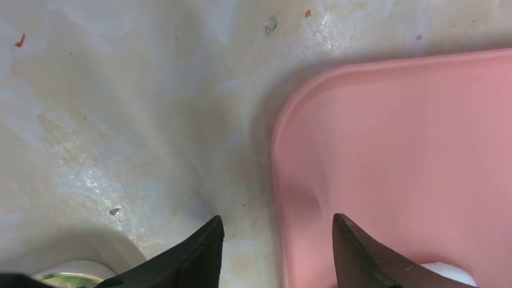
| end effector tip to the pink board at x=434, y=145 distance | 87 millimeters |
